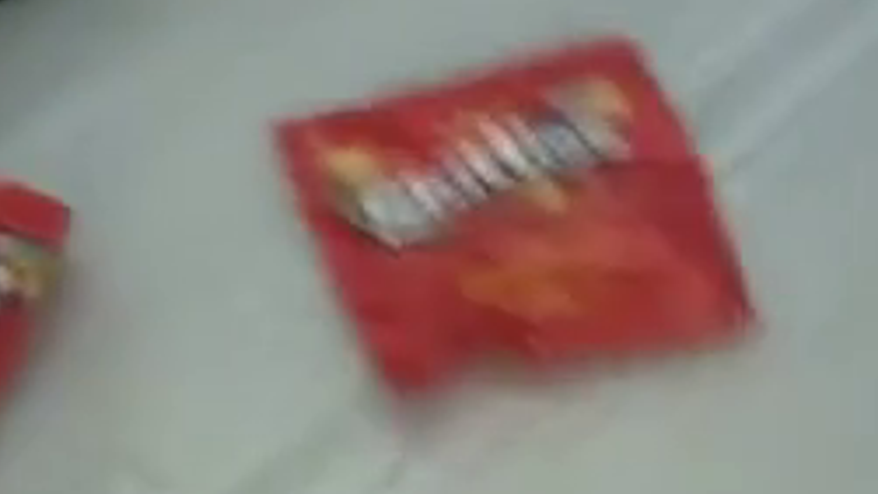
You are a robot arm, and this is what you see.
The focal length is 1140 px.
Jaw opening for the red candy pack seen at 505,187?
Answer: 8.4 cm.
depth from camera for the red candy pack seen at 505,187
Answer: 23.3 cm.
